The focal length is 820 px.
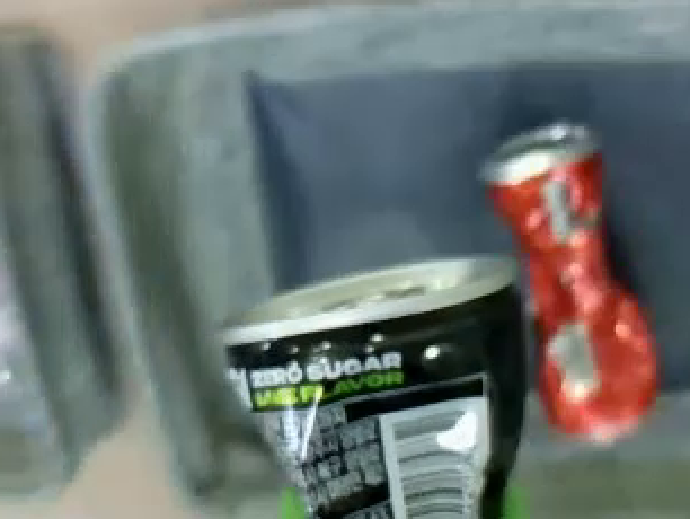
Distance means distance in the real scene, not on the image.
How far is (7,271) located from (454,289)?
265 millimetres

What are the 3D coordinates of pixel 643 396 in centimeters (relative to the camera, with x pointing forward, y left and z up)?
(32.9, -12.6, -5.6)

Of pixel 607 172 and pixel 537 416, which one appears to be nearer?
pixel 607 172

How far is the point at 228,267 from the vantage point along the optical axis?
1.284ft

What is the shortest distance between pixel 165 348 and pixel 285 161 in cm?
9.9

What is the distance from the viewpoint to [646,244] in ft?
1.141

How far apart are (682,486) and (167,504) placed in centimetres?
28.9

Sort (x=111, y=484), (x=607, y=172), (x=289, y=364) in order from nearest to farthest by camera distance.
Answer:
1. (x=289, y=364)
2. (x=607, y=172)
3. (x=111, y=484)

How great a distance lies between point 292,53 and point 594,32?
0.418 feet

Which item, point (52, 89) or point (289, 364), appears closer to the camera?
point (289, 364)

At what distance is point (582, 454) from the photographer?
381 millimetres

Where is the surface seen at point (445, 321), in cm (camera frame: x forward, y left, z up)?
(11.7, -1.4, -0.9)

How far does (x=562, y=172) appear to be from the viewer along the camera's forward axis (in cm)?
30.3

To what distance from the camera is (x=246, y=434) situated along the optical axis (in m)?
0.411

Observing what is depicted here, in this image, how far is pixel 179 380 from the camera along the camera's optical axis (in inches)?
14.46

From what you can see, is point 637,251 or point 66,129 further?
point 66,129

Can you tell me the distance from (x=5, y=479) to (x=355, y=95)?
0.267 meters

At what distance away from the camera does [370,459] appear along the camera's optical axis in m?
0.120

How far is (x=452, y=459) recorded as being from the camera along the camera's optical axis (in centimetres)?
12.0

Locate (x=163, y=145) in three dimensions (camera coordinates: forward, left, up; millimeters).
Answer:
(359, 81, 51)

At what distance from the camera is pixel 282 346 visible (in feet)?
0.386

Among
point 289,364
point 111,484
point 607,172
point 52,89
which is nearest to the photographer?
point 289,364
